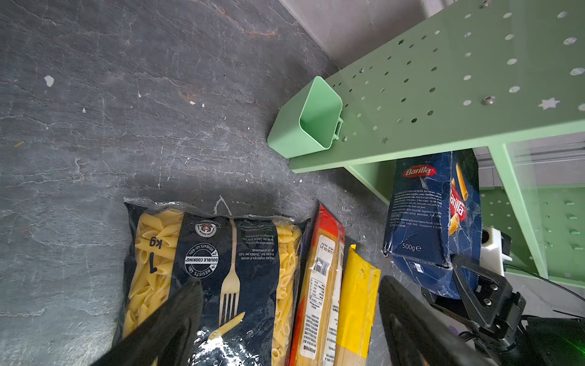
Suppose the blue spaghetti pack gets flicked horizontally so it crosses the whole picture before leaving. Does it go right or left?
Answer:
Left.
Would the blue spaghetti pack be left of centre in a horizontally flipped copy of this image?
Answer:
Yes.
